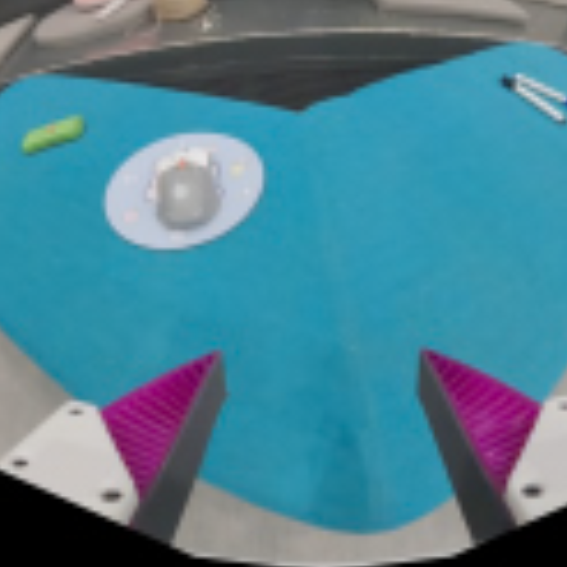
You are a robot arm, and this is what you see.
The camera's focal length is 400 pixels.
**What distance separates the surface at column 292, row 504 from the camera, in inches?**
11

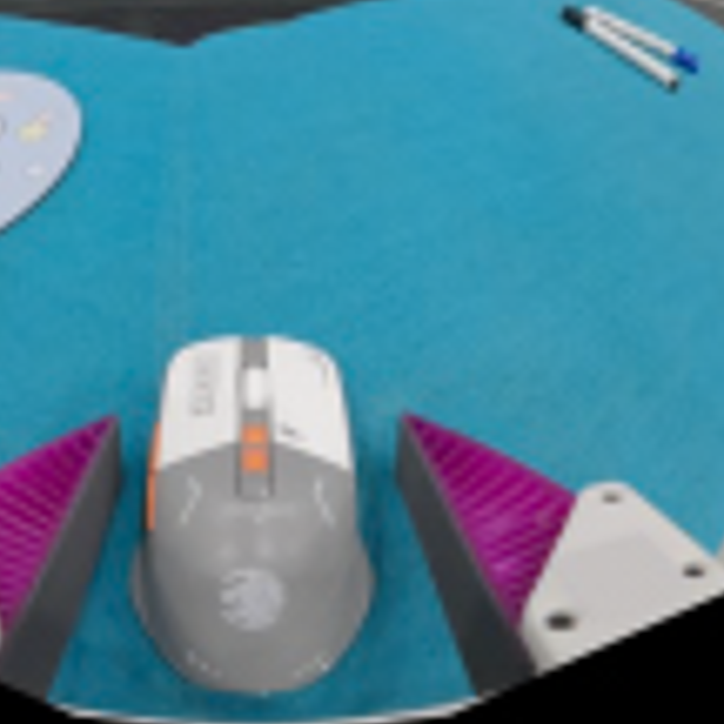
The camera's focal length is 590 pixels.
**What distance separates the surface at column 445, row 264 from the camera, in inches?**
11

